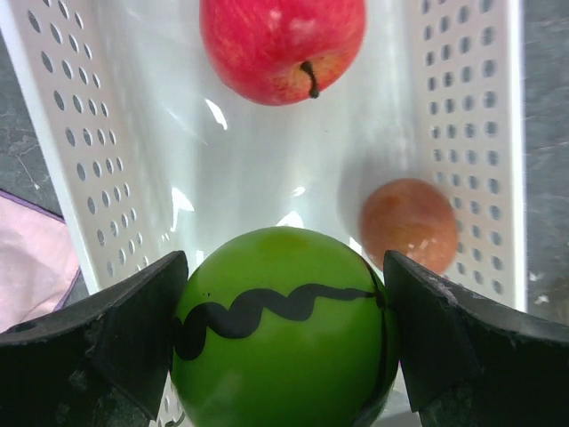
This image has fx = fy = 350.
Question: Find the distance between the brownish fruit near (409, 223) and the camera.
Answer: 0.193 meters

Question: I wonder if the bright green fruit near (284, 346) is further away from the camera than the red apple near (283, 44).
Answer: no

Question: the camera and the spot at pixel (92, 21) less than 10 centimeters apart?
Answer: no

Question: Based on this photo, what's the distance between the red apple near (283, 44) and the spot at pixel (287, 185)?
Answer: 0.102 meters

